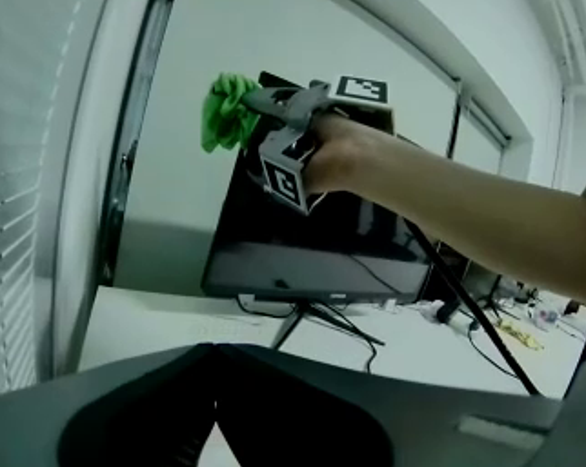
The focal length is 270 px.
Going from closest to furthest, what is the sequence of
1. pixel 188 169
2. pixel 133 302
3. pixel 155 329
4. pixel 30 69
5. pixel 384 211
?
1. pixel 30 69
2. pixel 155 329
3. pixel 133 302
4. pixel 384 211
5. pixel 188 169

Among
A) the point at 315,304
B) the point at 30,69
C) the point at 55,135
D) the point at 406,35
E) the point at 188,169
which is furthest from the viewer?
the point at 406,35

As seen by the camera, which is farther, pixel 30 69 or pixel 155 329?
pixel 155 329

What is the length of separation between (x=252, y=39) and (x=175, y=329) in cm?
76.3

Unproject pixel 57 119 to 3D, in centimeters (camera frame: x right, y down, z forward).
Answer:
(-22.8, -11.6, 19.2)

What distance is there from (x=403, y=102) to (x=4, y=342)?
1272 millimetres

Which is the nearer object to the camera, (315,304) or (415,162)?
(415,162)

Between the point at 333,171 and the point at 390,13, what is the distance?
3.324ft

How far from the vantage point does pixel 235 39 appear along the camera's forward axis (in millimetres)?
635

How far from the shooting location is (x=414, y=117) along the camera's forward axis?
3.531 ft

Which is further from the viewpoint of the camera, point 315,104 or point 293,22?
point 293,22

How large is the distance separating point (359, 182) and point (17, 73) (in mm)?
290

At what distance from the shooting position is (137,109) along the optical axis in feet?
2.070

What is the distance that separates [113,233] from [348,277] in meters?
0.619

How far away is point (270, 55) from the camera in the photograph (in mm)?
699

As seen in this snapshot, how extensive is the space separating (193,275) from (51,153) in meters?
0.602

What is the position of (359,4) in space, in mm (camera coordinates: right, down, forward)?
(284, -792, 816)

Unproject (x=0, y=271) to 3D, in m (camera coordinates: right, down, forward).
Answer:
(-0.237, 0.038, 0.146)

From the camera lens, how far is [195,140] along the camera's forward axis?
65.8 centimetres

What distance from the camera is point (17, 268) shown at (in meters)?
0.176

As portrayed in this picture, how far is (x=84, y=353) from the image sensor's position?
313 mm

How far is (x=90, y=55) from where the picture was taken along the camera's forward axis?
0.637ft

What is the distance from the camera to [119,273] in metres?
0.643
